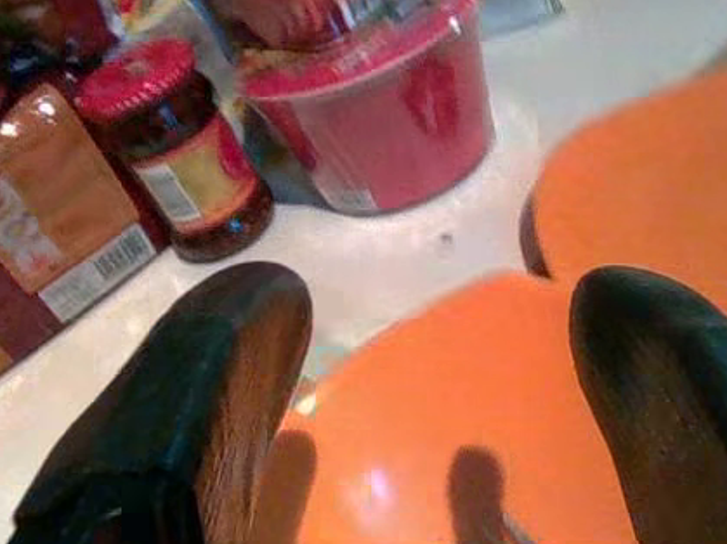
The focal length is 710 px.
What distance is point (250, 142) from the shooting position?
0.427 metres

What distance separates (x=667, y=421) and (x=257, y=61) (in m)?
0.316

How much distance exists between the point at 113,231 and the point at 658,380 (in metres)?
0.357

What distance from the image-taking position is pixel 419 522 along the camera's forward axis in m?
0.205

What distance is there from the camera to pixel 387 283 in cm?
33.2

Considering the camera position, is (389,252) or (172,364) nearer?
(172,364)

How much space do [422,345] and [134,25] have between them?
0.867 ft

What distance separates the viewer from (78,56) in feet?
1.168

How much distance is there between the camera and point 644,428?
8.3cm

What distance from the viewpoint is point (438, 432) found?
210 mm

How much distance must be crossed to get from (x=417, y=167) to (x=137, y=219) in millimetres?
161

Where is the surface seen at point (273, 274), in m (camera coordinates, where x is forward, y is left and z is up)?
(0.097, 0.012, 0.000)

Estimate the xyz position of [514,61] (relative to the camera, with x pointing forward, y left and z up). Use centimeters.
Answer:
(43.6, -9.6, 13.3)

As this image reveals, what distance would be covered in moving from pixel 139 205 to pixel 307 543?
0.252 m

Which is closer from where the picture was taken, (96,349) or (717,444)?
(717,444)

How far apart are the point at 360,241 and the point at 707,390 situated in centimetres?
29.8

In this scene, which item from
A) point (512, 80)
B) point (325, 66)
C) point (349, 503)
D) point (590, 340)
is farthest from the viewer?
point (512, 80)

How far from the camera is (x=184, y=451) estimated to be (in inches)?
2.42

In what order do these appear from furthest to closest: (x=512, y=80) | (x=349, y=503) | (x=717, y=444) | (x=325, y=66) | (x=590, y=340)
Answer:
1. (x=512, y=80)
2. (x=325, y=66)
3. (x=349, y=503)
4. (x=590, y=340)
5. (x=717, y=444)

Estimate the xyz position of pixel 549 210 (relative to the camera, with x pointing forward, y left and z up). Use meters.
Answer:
(0.296, -0.079, 0.026)

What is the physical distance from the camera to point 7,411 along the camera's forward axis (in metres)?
0.363

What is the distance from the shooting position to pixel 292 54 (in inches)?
13.45
